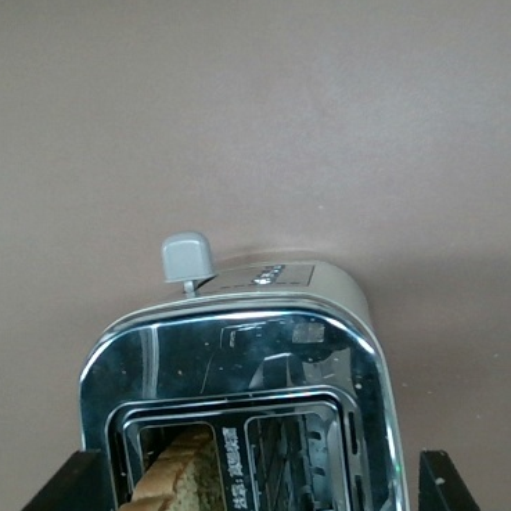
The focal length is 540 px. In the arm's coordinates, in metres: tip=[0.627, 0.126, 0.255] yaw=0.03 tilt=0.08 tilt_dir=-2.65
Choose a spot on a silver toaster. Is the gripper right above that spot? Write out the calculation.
Silver toaster: pixel (262, 353)
Where the gripper would land: (286, 375)
Gap right in the image ≈ -0.012 m
Gap up in the image ≈ 0.010 m
Image right, in the arm's axes = (cos(yaw), sin(yaw)) = (cos(0.03), sin(0.03)) = (1.000, 0.030)
Image up, in the arm's axes = (-sin(yaw), cos(yaw)) = (-0.030, 1.000)
Move = gap right × image right + gap up × image up = -0.012 × (1.000, 0.030) + 0.010 × (-0.030, 1.000) = (-0.012, 0.010) m
Goal = tip + move = (0.627, 0.126) + (-0.012, 0.010) = (0.615, 0.136) m
Length of the move = √((-0.012)² + 0.010²) = 0.016 m
Lined up (within 0.02 m)? 0.016 < 0.02, so yes
